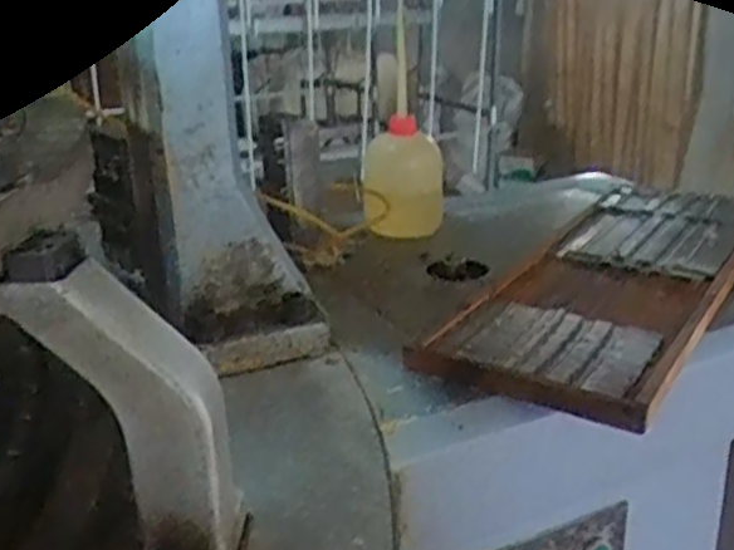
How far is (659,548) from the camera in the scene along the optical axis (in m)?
0.738

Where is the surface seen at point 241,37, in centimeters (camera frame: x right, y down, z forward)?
(-40.4, -76.9, 265.4)

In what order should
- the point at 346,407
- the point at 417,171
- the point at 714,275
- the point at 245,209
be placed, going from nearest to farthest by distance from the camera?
the point at 346,407 → the point at 245,209 → the point at 714,275 → the point at 417,171

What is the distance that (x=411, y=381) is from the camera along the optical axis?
1.883ft

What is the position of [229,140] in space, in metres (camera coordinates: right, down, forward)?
(-0.099, -0.097, 0.592)

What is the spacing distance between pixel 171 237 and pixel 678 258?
0.450 m

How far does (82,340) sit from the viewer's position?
1.145ft

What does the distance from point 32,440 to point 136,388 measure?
0.602ft

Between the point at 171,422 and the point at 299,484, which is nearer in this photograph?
the point at 171,422

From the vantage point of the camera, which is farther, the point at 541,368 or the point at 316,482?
the point at 541,368

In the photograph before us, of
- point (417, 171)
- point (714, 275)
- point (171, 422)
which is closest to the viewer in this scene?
point (171, 422)

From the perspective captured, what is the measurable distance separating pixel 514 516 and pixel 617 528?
0.134 m

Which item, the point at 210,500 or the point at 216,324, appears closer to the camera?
the point at 210,500

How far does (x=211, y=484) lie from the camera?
14.78 inches

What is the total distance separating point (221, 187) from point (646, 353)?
1.070 ft

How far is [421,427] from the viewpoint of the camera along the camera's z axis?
539 mm

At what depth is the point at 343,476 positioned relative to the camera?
472 mm

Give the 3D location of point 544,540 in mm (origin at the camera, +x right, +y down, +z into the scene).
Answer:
(134, 200, 624)

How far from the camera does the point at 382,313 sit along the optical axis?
68.7 centimetres

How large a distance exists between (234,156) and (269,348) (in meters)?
0.142

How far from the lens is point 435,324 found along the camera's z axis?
0.645 metres

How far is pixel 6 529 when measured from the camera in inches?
17.00

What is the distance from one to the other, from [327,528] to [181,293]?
244mm
